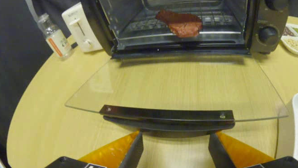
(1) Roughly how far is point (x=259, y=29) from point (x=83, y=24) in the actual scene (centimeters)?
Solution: 38.2
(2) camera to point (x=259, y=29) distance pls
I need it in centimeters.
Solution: 16.8
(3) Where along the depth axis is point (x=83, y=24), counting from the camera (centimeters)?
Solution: 31.3
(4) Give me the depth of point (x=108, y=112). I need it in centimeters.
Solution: 17.4
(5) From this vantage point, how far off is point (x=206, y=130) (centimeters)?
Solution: 13.6
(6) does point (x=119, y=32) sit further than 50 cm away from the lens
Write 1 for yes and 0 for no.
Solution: 0
